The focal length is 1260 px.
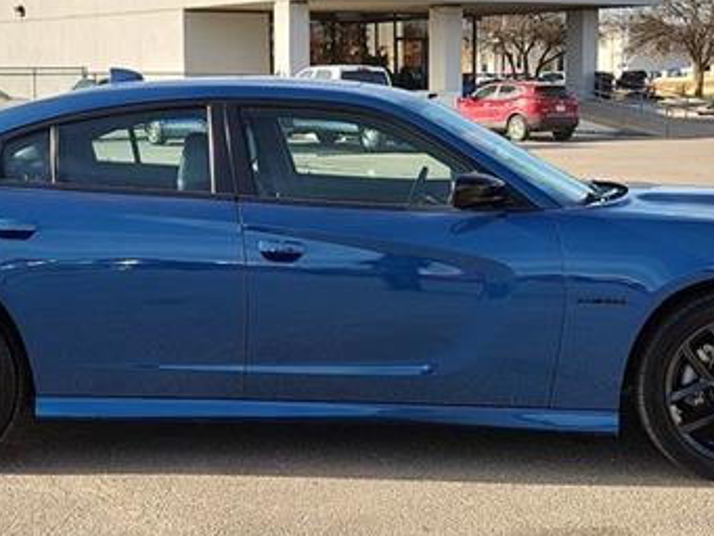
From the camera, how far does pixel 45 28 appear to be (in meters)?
54.0

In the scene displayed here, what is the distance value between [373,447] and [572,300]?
117 cm

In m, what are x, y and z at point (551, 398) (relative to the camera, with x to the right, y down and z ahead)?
(0.77, 0.52, 4.95)

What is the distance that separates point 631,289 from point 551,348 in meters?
0.38

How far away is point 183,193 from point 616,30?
77449 mm

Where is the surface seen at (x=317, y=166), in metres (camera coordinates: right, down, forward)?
(-0.16, -0.41, 5.16)

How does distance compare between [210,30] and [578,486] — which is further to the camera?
[210,30]

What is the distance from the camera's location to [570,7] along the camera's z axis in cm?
4677

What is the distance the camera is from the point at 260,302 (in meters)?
4.94

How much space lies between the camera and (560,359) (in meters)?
4.92

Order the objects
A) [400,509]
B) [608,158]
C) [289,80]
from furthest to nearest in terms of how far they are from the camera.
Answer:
[608,158]
[289,80]
[400,509]

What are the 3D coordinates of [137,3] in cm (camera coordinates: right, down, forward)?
(-836, -1005, 4813)

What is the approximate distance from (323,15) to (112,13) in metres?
8.31

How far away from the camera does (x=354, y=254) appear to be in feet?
16.1

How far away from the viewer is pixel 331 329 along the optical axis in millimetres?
4950

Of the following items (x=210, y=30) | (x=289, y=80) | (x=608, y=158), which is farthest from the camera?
(x=210, y=30)

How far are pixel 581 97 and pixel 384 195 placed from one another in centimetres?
4255

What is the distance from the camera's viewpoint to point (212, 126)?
5155 mm

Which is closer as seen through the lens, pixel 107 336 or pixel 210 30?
pixel 107 336

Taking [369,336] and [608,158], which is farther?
[608,158]

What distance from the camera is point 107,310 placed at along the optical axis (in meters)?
4.98

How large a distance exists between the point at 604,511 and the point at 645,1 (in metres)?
44.3

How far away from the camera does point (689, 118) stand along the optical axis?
159ft
